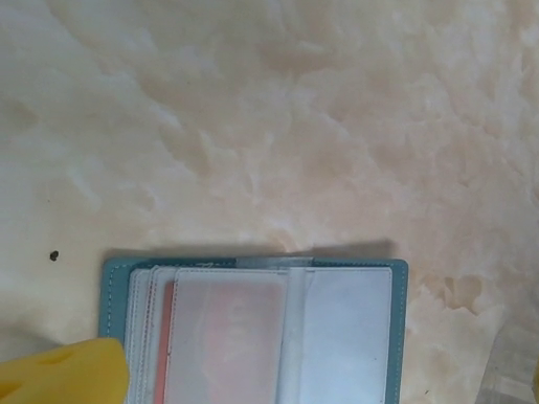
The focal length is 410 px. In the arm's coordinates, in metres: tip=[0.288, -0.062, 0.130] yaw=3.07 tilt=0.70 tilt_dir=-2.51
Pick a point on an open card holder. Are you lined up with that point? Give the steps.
Open card holder: at (351, 356)
Going straight down, the gripper lands at: (199, 283)
Gap right in the picture ≈ 0.082 m
Gap up in the picture ≈ -0.048 m
Picture right, in the arm's axes = (cos(yaw), sin(yaw)) = (cos(3.07), sin(3.07)) = (-0.997, 0.072)
Picture up, in the arm's axes = (-sin(yaw), cos(yaw)) = (-0.072, -0.997)
Move = gap right * picture right + gap up * picture up = 0.082 * (-0.997, 0.072) + (-0.048) * (-0.072, -0.997) = (-0.078, 0.054) m
New position = tip + move = (0.288, -0.062) + (-0.078, 0.054) = (0.210, -0.008) m
Length of the move = sqrt((-0.078)^2 + 0.054^2) = 0.095 m
Lined up (within 0.02 m)? 0.095 >= 0.02, so no
